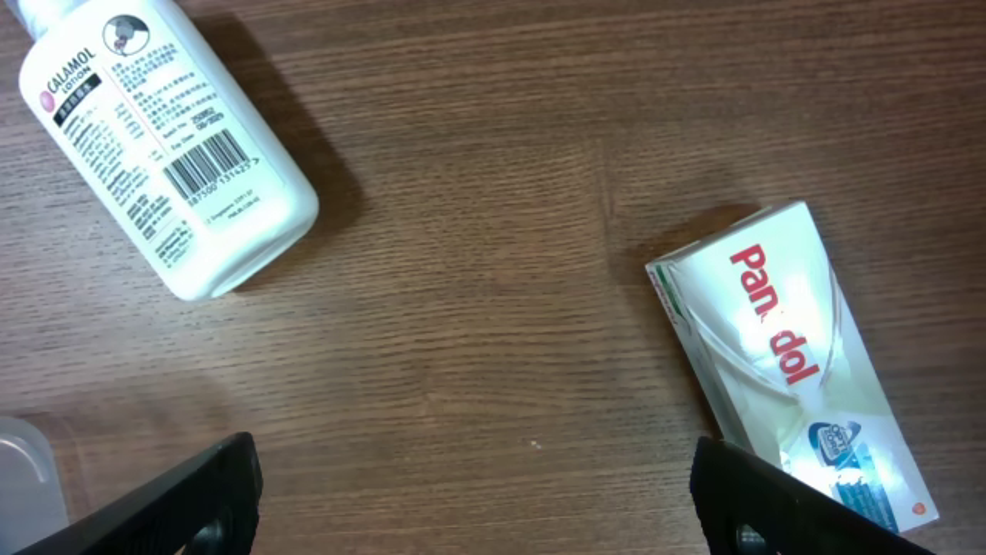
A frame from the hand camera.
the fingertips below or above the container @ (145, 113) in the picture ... below
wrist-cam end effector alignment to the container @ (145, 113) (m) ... 0.108 left, 0.053 up
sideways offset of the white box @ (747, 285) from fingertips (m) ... 0.085 right
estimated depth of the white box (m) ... 0.164
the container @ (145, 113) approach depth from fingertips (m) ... 0.089
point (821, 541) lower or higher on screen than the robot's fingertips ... lower
